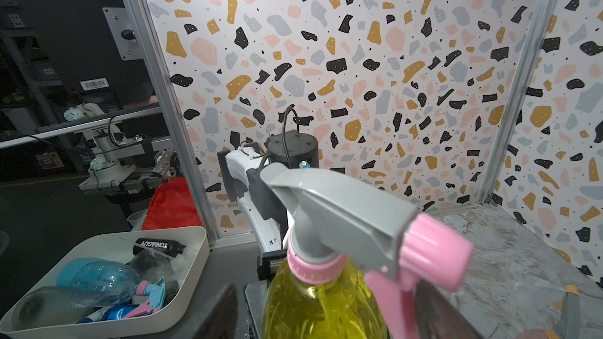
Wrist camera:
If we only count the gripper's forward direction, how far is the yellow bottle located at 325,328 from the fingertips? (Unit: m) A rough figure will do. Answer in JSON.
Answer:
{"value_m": 0.01}
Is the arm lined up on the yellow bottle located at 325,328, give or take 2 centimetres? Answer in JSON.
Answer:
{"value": false}
